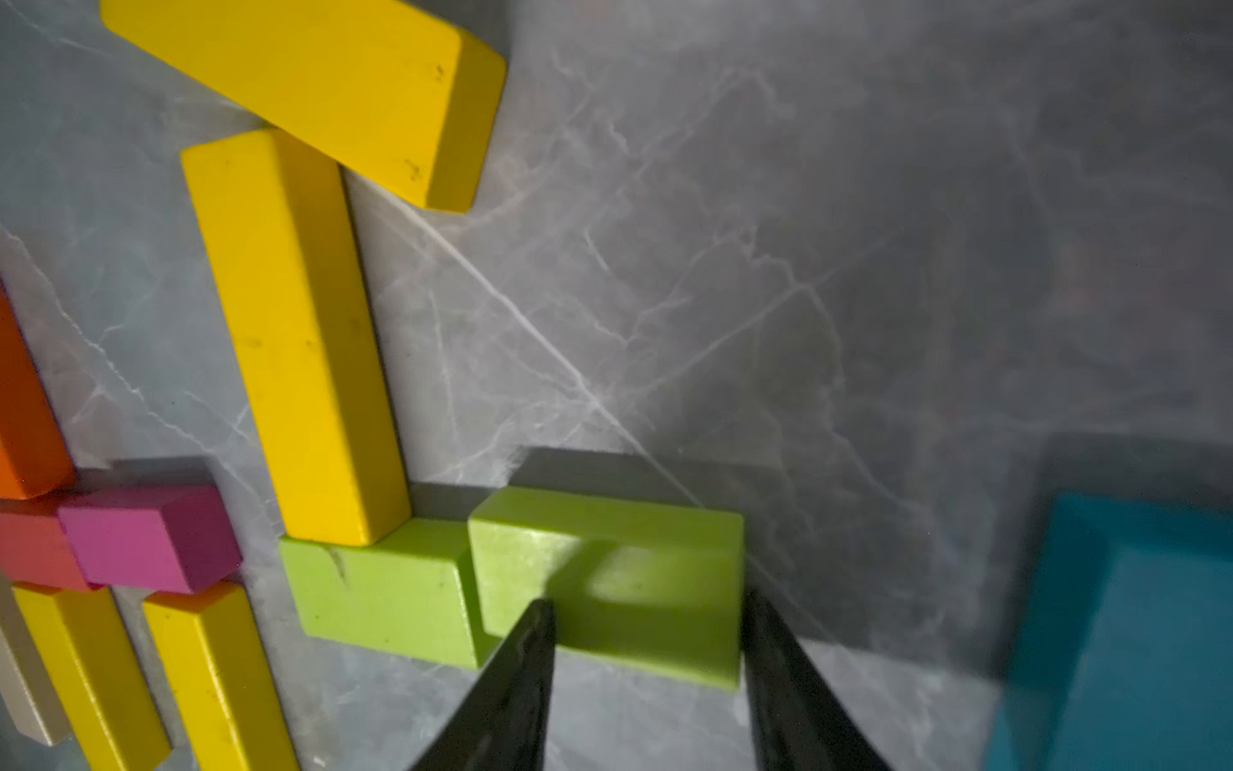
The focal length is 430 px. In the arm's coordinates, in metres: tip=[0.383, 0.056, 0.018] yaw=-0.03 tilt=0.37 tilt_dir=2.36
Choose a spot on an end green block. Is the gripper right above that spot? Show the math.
End green block: at (600, 554)
Where the gripper would land: (633, 623)
Gap right in the picture ≈ -0.006 m
Gap up in the picture ≈ 0.019 m
Picture right, in the arm's axes = (cos(yaw), sin(yaw)) = (cos(-0.03), sin(-0.03)) = (1.000, -0.030)
Picture up, in the arm's axes = (-sin(yaw), cos(yaw)) = (0.030, 1.000)
Move = gap right × picture right + gap up × picture up = -0.006 × (1.000, -0.030) + 0.019 × (0.030, 1.000) = (-0.005, 0.019) m
New position = tip + move = (0.383, 0.056) + (-0.005, 0.019) = (0.378, 0.075) m
Distance to move = √((-0.005)² + 0.019²) = 0.01965 m
Lined up (within 0.02 m)? 0.01965 < 0.02, so yes
